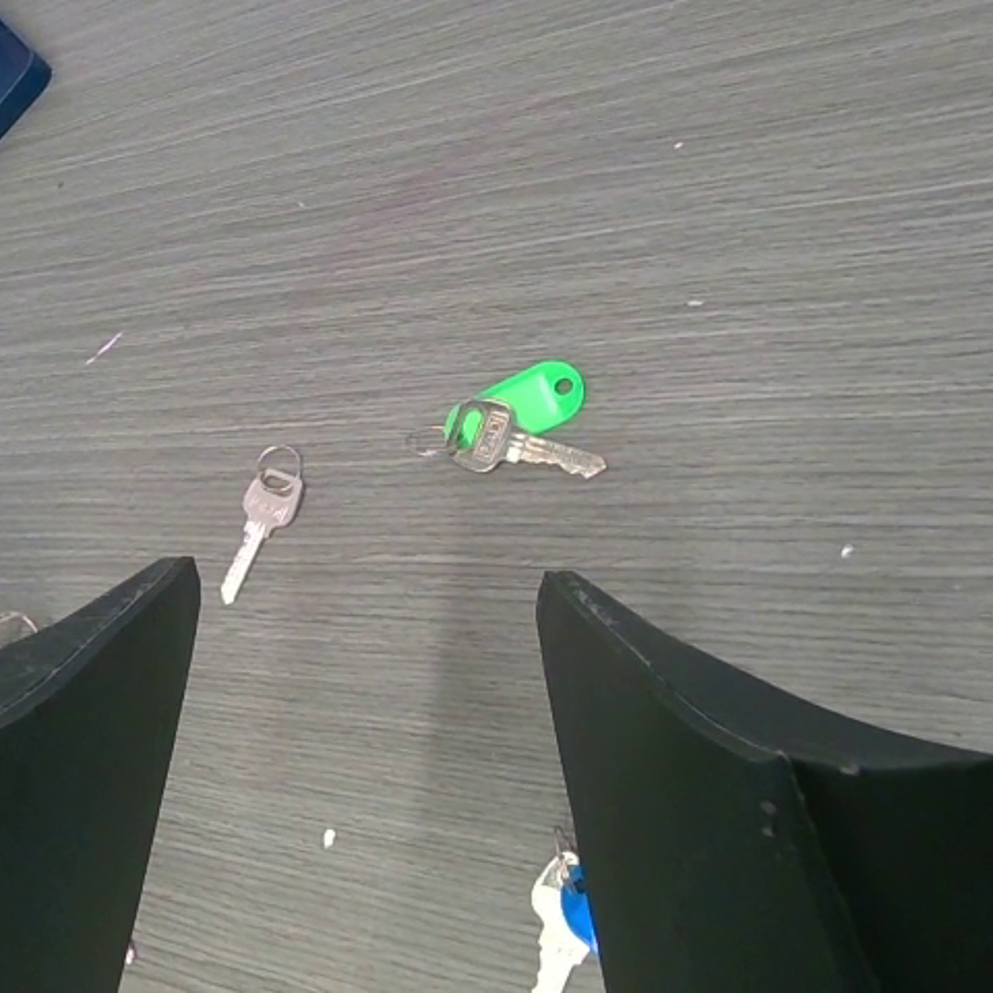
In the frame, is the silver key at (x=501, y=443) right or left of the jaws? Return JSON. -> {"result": "right"}
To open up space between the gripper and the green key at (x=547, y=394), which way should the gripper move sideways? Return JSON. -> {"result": "left"}
